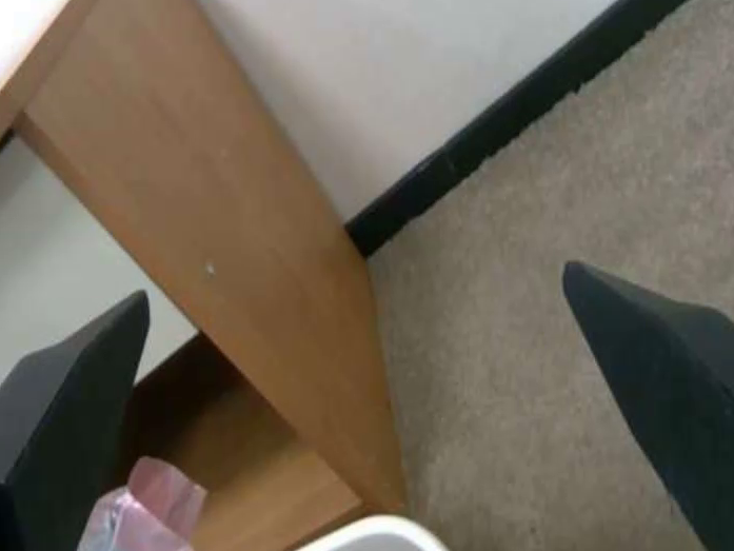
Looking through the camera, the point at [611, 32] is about 64 centimetres away.
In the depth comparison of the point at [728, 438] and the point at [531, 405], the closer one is the point at [728, 438].
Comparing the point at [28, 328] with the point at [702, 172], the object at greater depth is the point at [702, 172].
